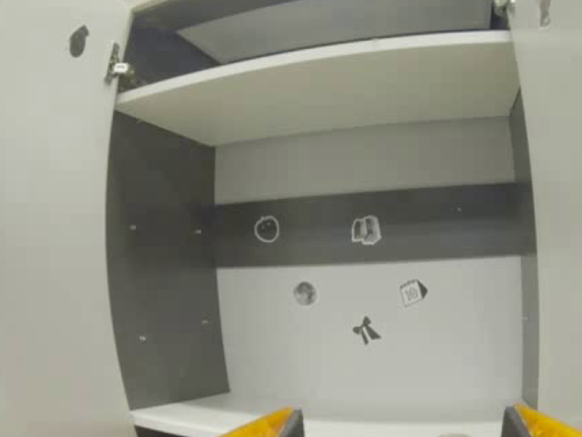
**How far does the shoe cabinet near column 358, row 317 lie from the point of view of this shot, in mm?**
Maybe 668 millimeters.

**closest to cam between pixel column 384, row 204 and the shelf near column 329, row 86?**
The shelf near column 329, row 86 sits closer.

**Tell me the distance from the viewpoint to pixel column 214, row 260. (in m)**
0.760 meters.

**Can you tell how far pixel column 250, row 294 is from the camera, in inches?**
Its depth is about 29.1 inches.

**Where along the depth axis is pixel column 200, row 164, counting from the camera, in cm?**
That's 73.5 centimeters.

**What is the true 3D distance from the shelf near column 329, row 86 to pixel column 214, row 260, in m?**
Just about 0.412 meters.

